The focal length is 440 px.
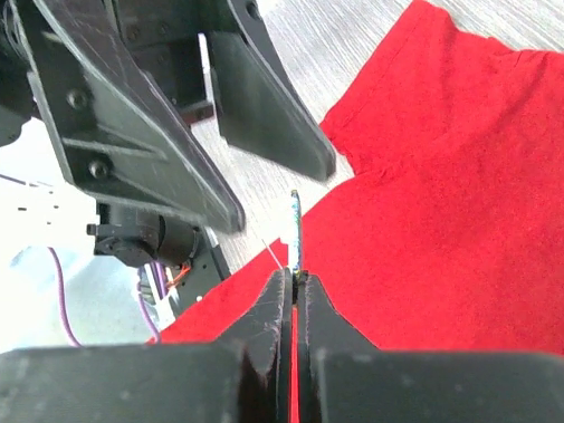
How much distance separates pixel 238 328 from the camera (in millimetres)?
92

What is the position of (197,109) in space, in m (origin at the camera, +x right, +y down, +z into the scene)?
(-0.044, -0.053, 0.232)

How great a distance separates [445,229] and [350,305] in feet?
0.398

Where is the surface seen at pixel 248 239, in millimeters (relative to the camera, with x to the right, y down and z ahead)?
(-41, 35, 543)

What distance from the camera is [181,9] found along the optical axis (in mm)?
202

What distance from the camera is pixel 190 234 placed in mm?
565

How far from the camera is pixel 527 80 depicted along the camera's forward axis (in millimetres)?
400

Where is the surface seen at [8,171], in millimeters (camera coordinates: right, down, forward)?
(-457, -67, 756)

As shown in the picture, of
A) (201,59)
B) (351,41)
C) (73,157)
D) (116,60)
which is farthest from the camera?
(351,41)

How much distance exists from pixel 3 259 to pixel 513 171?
903mm

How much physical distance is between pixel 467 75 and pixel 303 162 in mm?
324

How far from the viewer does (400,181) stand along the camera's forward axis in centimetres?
44.8

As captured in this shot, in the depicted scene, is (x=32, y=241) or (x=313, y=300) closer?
(x=313, y=300)

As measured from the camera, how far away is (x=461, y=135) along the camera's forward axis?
1.394 ft

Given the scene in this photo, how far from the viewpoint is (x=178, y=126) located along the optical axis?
158 millimetres

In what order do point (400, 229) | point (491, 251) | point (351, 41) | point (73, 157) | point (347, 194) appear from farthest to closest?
point (351, 41) → point (347, 194) → point (400, 229) → point (491, 251) → point (73, 157)

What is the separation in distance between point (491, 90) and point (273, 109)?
12.38 inches

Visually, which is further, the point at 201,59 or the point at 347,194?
the point at 347,194

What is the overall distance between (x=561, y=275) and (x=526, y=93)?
172 mm

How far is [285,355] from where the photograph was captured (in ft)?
0.255

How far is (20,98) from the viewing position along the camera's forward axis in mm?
263

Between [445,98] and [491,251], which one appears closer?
[491,251]

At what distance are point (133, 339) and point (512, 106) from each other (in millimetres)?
543
